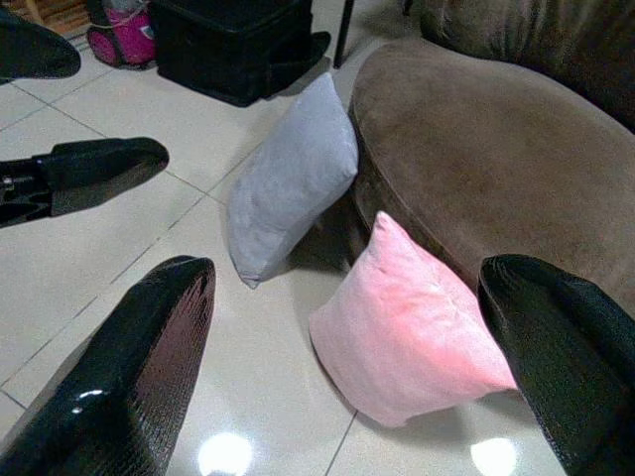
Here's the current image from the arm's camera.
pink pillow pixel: (402, 332)
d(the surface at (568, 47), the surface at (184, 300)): 97 cm
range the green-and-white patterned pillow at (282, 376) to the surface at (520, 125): not in the image
